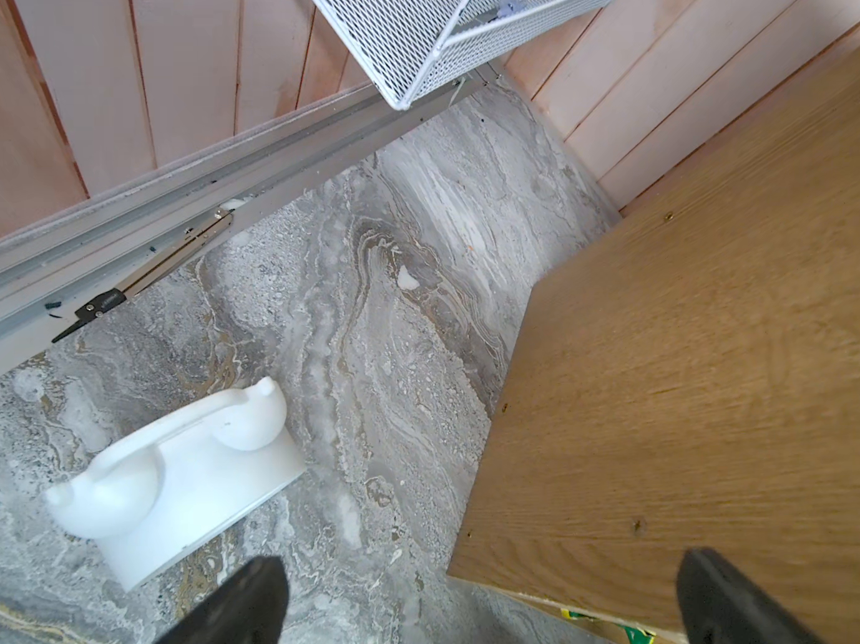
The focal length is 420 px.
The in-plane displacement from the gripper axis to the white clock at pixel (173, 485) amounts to 4.9 inches left and 1.6 inches down.
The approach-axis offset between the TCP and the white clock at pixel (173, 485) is 2.4 inches.
